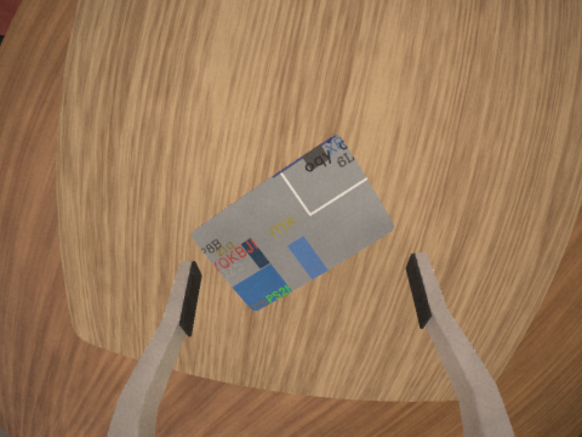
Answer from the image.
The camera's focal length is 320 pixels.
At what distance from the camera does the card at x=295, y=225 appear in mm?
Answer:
Its depth is about 151mm.
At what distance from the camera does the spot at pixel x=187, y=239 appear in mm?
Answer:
Its depth is about 155mm.
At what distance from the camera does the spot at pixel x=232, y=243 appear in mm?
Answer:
Its depth is about 154mm.
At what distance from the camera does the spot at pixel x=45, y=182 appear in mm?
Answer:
Its depth is about 148mm.
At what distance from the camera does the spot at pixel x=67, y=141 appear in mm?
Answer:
Its depth is about 140mm.
